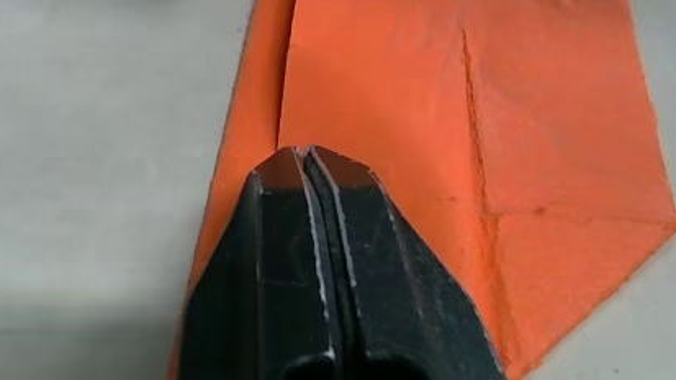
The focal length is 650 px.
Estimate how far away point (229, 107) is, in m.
0.116
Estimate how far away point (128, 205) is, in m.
0.105
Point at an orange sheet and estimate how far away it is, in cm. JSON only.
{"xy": [457, 58], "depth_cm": 11.5}
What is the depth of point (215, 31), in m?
0.130
